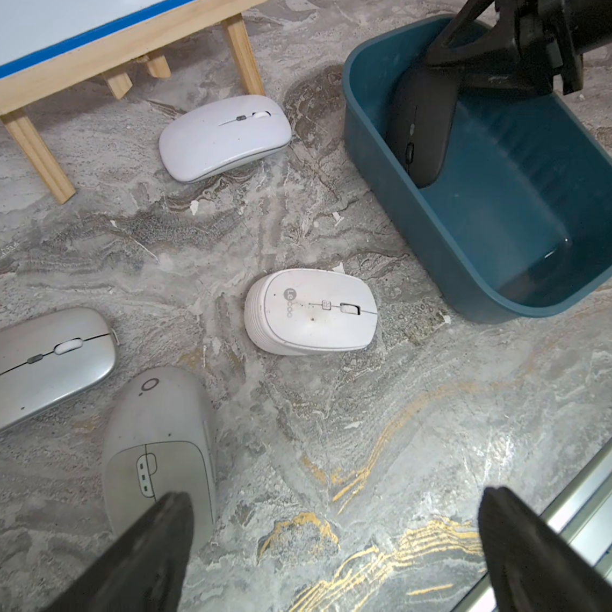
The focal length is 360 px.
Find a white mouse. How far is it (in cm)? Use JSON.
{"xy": [311, 310], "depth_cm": 25.0}
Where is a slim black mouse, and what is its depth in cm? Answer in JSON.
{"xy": [426, 93], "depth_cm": 29.8}
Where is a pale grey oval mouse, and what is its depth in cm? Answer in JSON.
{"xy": [28, 366], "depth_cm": 22.6}
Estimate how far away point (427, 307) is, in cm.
29.4
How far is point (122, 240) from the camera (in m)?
0.280
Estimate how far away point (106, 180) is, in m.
0.293
